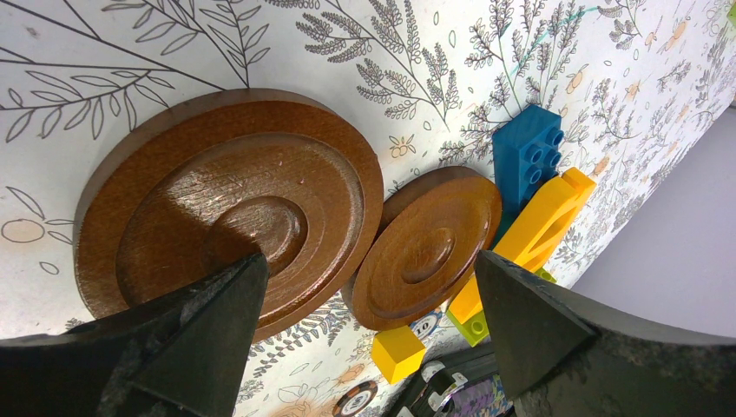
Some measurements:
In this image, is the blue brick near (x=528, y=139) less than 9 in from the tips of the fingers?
yes

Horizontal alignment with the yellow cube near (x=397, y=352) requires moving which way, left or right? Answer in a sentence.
From the hand's current position, the yellow cube near (x=397, y=352) is to the right.

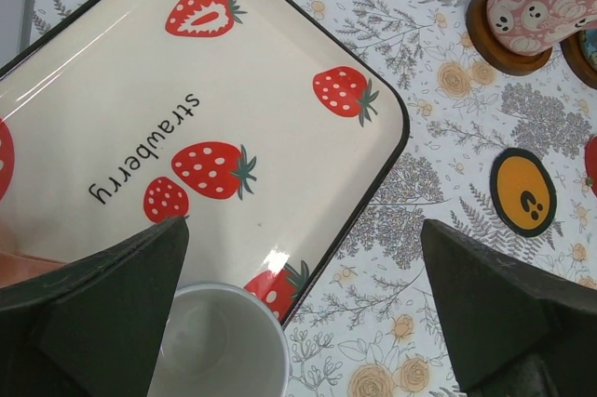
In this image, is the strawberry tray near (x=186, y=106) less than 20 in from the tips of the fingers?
yes

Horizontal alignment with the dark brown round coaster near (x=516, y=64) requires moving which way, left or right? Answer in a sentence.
From the hand's current position, the dark brown round coaster near (x=516, y=64) is to the right.

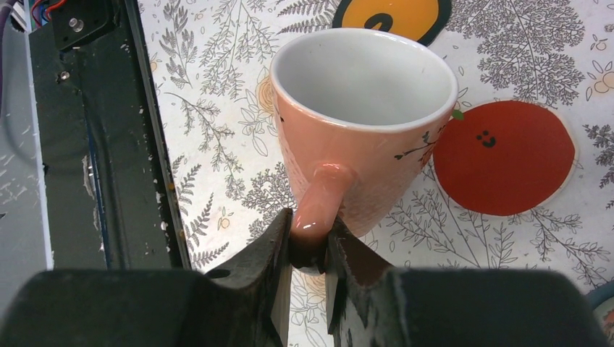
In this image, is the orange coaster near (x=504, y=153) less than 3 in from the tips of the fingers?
no

